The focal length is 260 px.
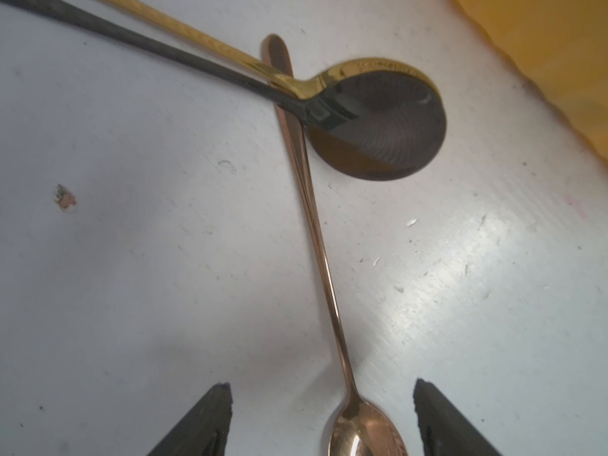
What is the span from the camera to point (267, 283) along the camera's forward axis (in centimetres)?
12.2

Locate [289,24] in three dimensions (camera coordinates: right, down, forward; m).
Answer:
(-0.006, -0.080, 0.114)

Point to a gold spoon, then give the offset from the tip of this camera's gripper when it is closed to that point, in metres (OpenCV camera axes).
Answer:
(179, 27), offset (-0.054, -0.134, 0.021)

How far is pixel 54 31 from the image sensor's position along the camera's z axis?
119 mm

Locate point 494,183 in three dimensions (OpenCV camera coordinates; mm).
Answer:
(85, -18, 114)

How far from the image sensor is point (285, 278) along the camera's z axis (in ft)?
0.397

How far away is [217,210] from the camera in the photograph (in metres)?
0.120

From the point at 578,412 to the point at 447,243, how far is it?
4.25 inches

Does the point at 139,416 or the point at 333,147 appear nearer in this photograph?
the point at 333,147

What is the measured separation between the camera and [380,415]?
122 millimetres

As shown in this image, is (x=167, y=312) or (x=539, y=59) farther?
(x=167, y=312)

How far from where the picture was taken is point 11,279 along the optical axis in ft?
0.417

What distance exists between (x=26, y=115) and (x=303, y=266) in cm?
14.1

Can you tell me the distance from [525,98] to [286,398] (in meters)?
0.169

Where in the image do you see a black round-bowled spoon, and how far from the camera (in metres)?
(377, 125), 0.101 metres

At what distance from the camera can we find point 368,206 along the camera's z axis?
0.117m

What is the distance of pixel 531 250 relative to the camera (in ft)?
0.379

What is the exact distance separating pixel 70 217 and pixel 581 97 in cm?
21.9

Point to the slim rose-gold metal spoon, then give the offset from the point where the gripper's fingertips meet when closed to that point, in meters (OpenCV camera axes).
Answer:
[322, 252], offset (0.007, -0.045, 0.026)

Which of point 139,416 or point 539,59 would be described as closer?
point 539,59
